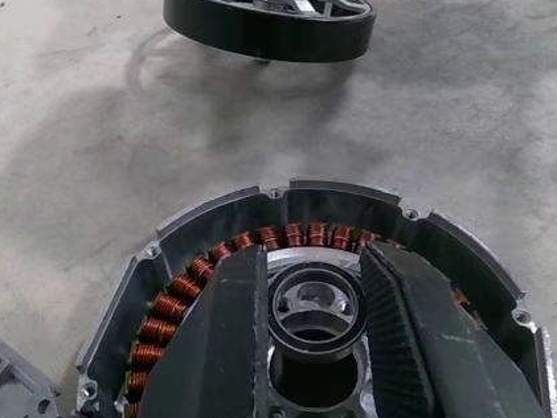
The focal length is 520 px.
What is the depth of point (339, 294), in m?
0.113
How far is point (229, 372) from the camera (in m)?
0.065
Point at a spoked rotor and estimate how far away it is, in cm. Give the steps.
Pixel: (267, 15)
Endpoints: (163, 6), (373, 21)
Apparent size = sqrt((373 - 163)^2 + (21 - 6)^2) = 211 px
Actual size: about 7.7 cm
Depth = focal length * actual size / apparent size = 520 * 7.7 / 211 = 19.0 cm
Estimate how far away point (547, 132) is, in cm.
18.5
